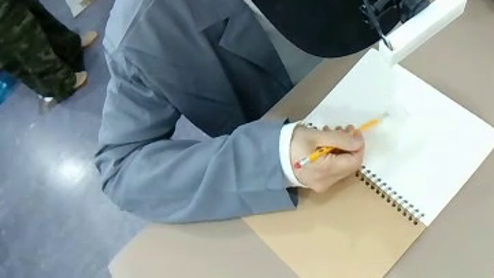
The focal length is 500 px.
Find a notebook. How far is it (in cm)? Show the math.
Position in the image: (342, 238)
Endpoints: (286, 263), (439, 92)
Size in the image = sqrt((439 - 286)^2 + (263 - 92)^2) = 229 px
Real size ≈ 27.9 cm
Distance = focal length * real size / size in the image = 500 * 27.9 / 229 = 60.9 cm
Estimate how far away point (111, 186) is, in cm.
63.3
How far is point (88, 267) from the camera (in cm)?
163.8
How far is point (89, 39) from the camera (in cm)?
207.3
